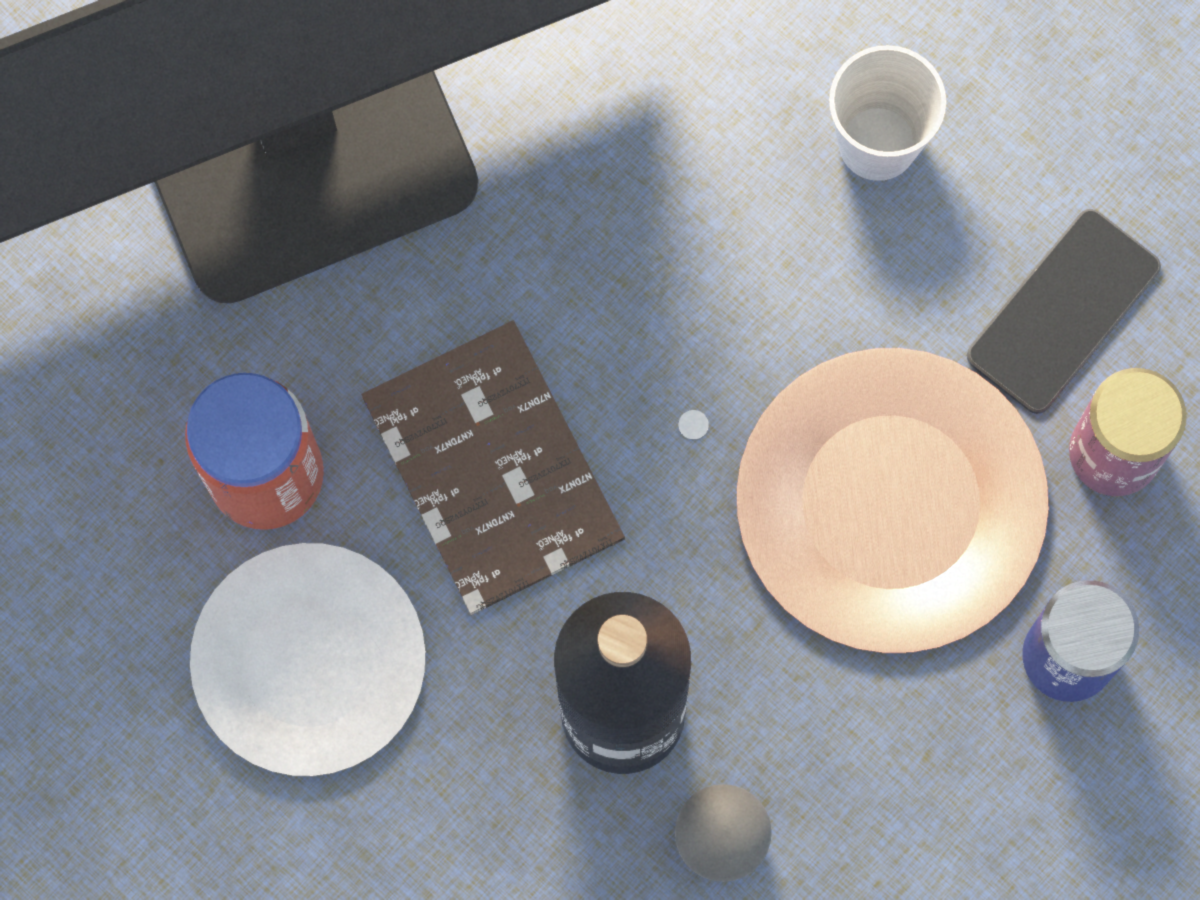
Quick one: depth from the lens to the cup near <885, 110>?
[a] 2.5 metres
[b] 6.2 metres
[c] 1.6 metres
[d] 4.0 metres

a

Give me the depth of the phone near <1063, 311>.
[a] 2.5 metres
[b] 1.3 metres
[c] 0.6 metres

a

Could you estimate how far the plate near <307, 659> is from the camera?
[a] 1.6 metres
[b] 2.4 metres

b

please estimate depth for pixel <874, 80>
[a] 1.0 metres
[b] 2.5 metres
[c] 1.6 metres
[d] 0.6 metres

b

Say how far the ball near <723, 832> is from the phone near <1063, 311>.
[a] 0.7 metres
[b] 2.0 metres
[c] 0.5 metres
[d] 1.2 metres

c

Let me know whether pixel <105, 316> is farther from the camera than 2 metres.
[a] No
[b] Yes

b

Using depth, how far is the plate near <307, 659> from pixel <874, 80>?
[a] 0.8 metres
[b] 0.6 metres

b

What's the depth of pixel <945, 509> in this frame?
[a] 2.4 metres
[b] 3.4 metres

a

